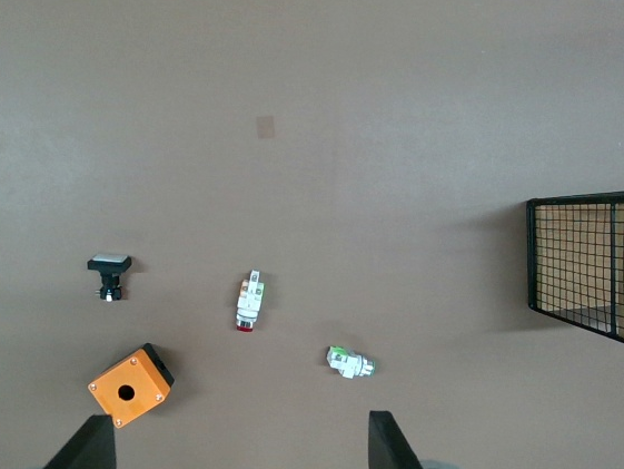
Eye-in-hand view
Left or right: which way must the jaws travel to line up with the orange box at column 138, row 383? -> left
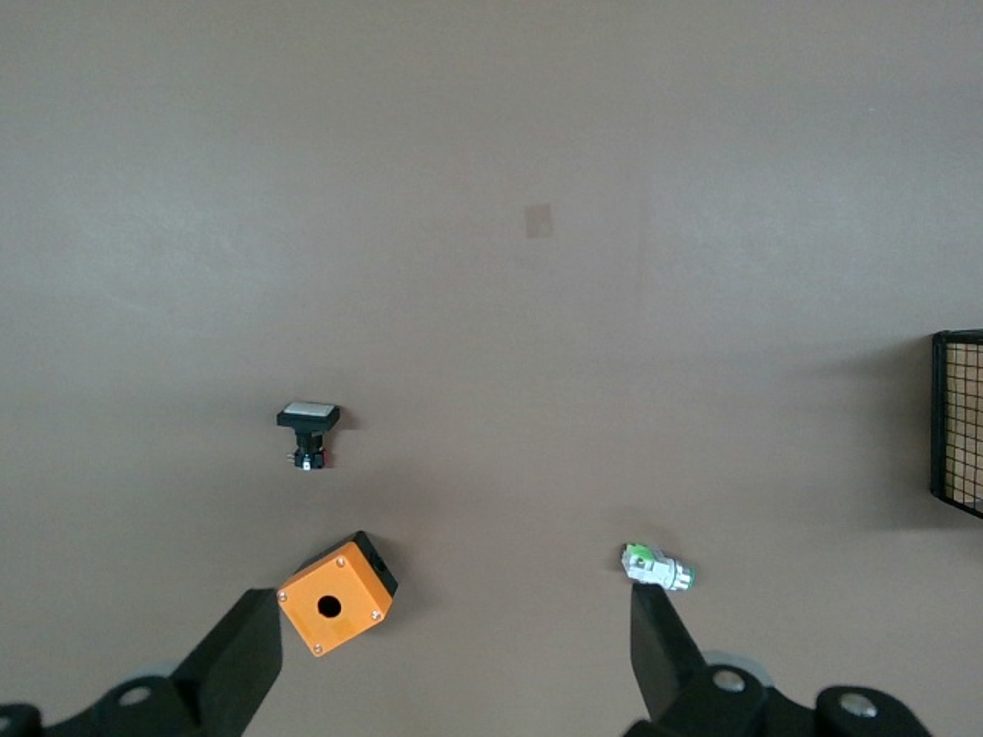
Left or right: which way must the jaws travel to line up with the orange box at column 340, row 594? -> left
